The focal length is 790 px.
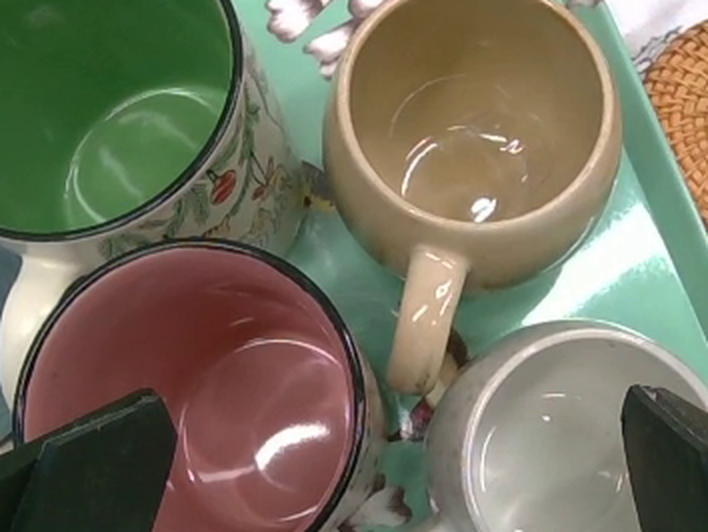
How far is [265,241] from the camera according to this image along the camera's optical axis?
286 millimetres

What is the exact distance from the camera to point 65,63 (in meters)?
0.288

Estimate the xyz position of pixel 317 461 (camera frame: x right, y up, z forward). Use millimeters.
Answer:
(-14, -73, 294)

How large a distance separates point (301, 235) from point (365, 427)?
0.486ft

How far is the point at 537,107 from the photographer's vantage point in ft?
0.935

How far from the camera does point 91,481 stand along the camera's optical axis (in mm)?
117

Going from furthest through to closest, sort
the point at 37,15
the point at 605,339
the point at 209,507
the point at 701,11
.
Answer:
the point at 701,11, the point at 209,507, the point at 37,15, the point at 605,339

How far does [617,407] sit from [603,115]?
0.343ft

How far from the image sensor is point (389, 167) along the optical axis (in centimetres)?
29.9

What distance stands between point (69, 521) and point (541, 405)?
211 mm

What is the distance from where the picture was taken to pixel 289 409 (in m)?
0.300

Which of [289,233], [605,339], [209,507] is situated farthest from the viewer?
[289,233]

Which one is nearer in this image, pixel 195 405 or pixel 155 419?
pixel 155 419

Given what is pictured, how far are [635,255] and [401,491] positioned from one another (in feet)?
0.436

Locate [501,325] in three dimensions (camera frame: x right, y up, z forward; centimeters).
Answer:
(5.9, -2.4, 30.9)

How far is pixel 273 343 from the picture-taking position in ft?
1.001

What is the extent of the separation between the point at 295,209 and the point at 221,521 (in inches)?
4.65

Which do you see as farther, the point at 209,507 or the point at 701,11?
the point at 701,11

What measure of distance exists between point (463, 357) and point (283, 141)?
10.8 centimetres

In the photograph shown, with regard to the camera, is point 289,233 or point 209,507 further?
point 289,233

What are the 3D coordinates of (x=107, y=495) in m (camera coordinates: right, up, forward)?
(-0.038, -0.035, 0.122)

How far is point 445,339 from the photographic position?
0.235 meters

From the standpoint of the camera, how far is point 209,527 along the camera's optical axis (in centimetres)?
27.1
